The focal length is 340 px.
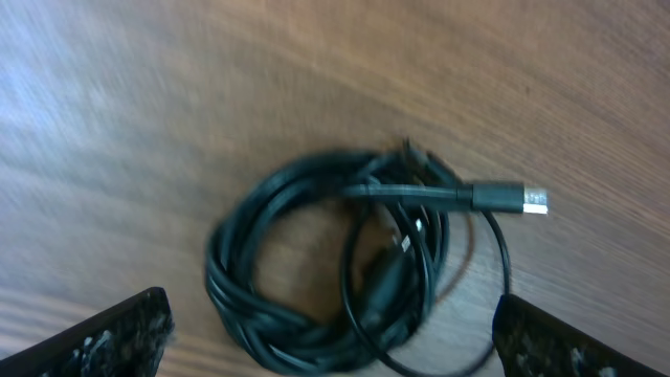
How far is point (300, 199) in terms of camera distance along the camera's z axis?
5.61 inches

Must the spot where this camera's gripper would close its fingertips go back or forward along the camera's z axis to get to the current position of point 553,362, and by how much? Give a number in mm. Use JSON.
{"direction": "back", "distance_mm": 24}

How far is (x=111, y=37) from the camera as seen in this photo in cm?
12.8

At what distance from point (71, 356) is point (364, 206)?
4.53 inches

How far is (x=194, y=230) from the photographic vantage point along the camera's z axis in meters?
0.134

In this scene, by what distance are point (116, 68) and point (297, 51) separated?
2.84 inches

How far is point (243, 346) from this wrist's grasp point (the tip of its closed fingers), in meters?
0.059

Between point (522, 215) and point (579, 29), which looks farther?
point (579, 29)

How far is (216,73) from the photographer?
14.0 cm

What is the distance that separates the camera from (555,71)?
20.2cm

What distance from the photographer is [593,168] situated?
0.208m

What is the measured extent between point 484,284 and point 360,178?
0.303ft

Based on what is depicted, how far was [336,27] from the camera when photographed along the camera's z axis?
15.8 cm

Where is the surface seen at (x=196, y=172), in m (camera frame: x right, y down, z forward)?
(-0.056, -0.007, 0.135)

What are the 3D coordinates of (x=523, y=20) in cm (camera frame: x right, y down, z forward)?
(11.0, -9.9, 19.6)

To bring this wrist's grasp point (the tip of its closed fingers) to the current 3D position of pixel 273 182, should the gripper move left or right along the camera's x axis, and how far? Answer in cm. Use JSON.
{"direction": "left", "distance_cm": 2.4}

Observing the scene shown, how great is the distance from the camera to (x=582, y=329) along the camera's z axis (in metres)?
0.199

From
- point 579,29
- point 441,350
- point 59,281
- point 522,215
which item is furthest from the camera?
point 579,29

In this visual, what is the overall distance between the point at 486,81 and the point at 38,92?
20.1 centimetres

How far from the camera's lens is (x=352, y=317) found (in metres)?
0.145

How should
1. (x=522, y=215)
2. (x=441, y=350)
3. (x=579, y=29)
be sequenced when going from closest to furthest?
(x=441, y=350) → (x=522, y=215) → (x=579, y=29)

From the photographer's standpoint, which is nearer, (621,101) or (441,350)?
(441,350)

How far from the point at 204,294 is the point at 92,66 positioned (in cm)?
9.6

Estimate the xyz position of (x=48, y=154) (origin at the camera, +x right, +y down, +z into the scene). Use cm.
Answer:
(-10.3, -1.3, 12.0)

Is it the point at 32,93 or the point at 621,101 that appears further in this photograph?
the point at 621,101

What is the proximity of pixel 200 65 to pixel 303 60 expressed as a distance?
0.044 metres

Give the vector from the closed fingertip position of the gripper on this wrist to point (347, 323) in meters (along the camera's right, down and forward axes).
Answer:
(0.006, 0.024, 0.051)
